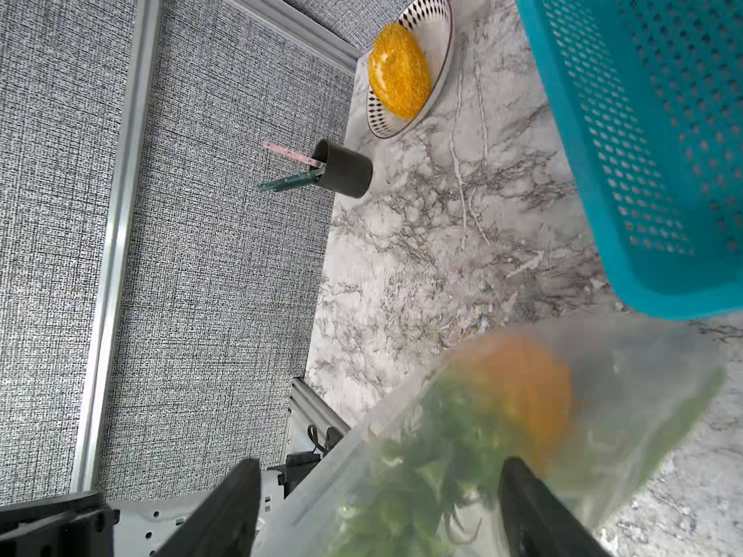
[request] If you want to line up with the teal perforated basket seen at 709,100, is it a left or a right move?
[reply] Right
[request] up/down in my cam frame to face the teal perforated basket seen at 709,100
[reply] Up
[request] How far past the fingertips, in the pointing direction, is the teal perforated basket seen at 709,100?
[reply] 0.23 meters
